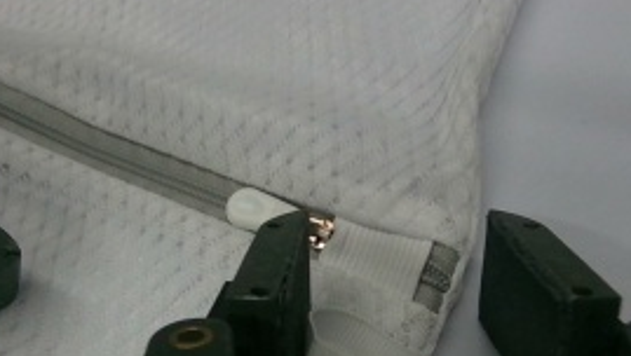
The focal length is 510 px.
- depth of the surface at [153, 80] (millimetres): 160
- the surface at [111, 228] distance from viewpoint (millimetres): 142
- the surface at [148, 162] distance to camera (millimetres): 150
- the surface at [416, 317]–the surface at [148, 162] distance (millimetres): 94
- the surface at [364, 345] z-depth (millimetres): 88
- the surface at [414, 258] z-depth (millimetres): 97
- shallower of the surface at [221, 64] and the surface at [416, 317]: surface at [416, 317]
